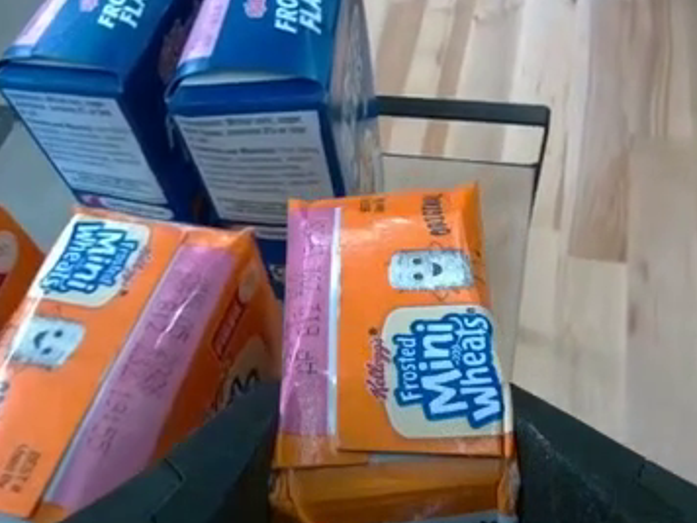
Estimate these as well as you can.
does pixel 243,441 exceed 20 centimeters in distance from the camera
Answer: Nope.
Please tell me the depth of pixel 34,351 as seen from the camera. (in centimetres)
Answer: 11.1
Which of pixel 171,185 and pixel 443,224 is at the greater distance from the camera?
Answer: pixel 171,185
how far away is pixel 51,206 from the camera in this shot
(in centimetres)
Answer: 176.3
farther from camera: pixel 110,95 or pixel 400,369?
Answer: pixel 110,95
